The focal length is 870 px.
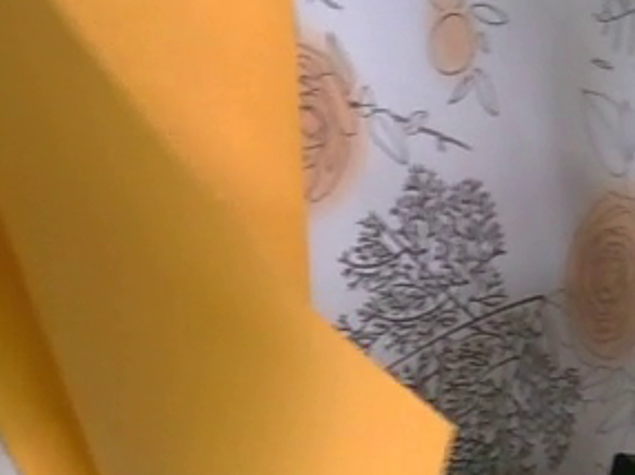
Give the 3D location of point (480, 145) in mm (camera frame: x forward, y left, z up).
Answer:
(174, -31, 18)

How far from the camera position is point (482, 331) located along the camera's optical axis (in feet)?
0.586

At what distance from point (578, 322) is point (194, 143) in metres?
0.114

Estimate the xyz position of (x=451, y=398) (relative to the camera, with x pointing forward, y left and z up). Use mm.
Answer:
(173, -26, -32)

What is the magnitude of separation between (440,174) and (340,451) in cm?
7.8

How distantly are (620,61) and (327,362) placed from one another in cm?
14.1

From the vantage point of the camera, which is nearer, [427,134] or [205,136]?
[205,136]

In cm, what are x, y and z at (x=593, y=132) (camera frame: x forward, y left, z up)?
(20.3, -6.0, 2.3)

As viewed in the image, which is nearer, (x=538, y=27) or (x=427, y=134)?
(x=427, y=134)

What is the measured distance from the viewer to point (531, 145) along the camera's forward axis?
0.186 metres

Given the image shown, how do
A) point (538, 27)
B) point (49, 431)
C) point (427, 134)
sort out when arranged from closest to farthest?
point (49, 431)
point (427, 134)
point (538, 27)

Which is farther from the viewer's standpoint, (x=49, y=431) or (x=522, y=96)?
(x=522, y=96)

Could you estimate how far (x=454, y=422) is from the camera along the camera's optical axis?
0.570 ft

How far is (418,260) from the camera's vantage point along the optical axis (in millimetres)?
164

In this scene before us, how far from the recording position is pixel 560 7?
191 millimetres

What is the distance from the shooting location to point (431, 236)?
0.544 feet

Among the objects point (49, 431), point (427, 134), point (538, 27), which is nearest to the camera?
point (49, 431)

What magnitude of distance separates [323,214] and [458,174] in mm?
36

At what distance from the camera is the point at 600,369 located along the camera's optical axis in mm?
211

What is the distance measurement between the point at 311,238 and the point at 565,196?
0.075 m

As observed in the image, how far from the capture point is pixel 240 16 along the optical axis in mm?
129

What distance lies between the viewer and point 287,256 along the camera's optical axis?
0.139m

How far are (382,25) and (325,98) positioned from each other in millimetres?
19
